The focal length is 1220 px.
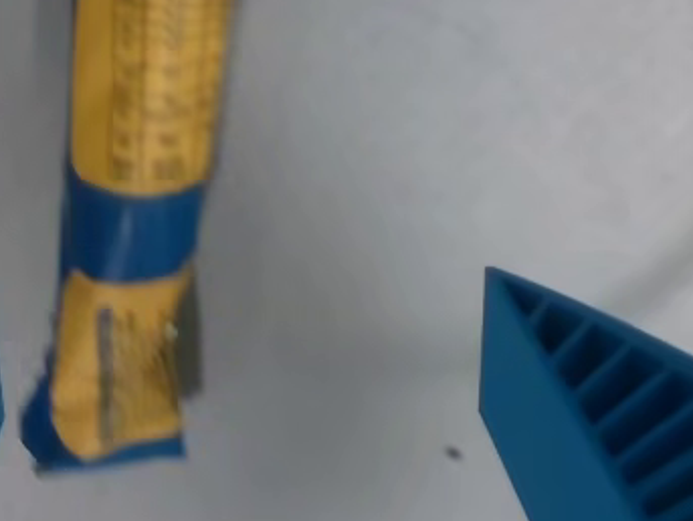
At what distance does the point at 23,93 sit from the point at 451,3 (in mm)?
101

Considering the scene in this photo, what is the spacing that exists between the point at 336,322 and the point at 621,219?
0.076 metres

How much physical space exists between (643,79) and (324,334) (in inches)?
3.92

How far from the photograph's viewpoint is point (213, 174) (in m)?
0.296

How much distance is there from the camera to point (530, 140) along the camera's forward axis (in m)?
0.301

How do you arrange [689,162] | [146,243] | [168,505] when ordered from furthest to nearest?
1. [168,505]
2. [689,162]
3. [146,243]

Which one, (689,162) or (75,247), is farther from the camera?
(689,162)

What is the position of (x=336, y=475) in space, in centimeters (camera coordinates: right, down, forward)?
(-0.3, 6.0, 33.7)

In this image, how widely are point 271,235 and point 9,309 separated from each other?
0.229 feet

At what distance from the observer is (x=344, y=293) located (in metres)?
0.314

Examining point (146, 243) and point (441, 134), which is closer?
point (146, 243)

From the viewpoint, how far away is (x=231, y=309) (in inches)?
12.29

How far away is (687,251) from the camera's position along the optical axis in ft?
1.045

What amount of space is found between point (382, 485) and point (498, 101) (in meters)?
0.112

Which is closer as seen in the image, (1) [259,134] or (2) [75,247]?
(2) [75,247]

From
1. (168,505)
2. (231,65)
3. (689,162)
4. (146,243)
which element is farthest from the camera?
(168,505)

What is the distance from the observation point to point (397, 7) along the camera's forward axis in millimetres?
284

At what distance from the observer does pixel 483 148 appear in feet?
0.988

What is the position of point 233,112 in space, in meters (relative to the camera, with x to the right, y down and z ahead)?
(-0.027, -0.035, 0.290)

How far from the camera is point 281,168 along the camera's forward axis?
0.976 ft

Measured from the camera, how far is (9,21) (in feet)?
0.902

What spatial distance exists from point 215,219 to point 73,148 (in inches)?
1.91

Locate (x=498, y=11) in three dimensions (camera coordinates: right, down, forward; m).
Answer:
(0.035, -0.057, 0.287)
